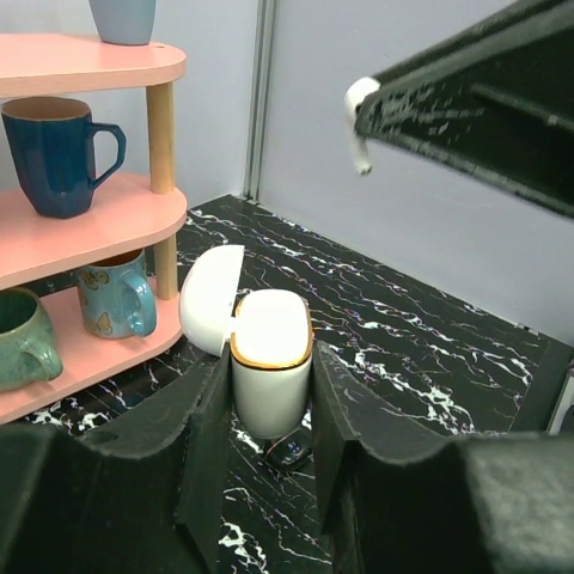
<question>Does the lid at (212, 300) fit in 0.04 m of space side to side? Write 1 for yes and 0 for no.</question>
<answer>1</answer>
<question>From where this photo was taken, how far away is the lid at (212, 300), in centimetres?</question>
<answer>~12.1 cm</answer>
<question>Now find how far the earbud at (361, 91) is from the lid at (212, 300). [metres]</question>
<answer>~0.088 m</answer>
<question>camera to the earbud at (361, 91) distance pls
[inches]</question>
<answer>~6.0 in</answer>
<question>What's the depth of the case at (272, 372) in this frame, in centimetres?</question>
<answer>~11.8 cm</answer>
